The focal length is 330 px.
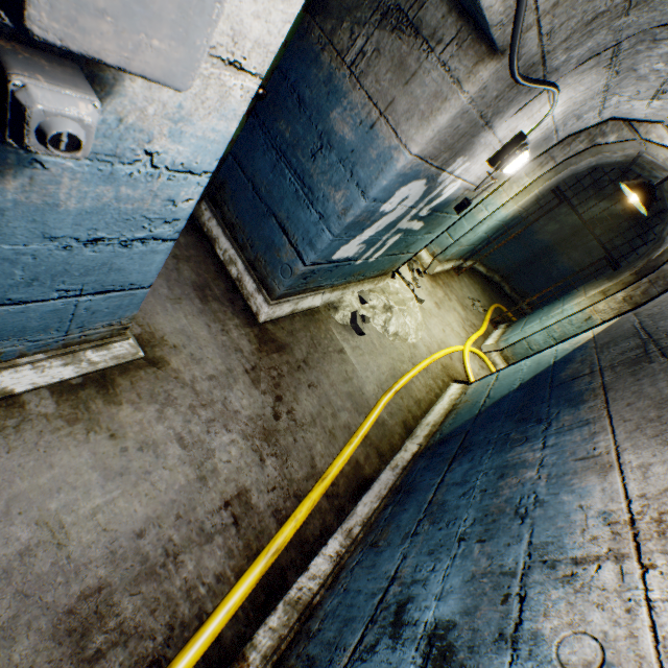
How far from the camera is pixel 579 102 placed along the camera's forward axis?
238cm

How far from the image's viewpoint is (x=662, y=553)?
946mm

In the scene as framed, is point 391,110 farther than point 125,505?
Yes

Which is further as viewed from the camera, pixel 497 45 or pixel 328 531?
pixel 328 531

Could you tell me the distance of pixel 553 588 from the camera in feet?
3.41

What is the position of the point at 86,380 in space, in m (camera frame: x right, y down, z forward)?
(-1.26, 0.24, 1.70)

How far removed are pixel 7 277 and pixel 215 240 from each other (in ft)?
5.92

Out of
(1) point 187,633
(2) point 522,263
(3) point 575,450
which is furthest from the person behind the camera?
(2) point 522,263

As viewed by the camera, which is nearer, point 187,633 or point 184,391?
point 187,633

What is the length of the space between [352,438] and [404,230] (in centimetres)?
184

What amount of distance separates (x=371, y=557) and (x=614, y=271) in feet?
19.8

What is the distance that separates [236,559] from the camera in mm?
1737

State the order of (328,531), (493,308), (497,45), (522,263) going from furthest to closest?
(522,263)
(493,308)
(328,531)
(497,45)

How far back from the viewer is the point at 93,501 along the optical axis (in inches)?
58.6

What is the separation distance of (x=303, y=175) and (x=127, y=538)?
2.20 metres

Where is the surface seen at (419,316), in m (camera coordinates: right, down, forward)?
(1.14, -0.23, 4.46)

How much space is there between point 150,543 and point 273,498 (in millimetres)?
685

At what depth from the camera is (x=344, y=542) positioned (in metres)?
2.07

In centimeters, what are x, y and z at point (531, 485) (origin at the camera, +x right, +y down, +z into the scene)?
(93, 71, 157)

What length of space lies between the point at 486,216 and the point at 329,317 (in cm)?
355

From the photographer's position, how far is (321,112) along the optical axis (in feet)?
6.61

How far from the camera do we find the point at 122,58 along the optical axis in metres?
0.55

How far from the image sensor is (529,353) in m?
5.36
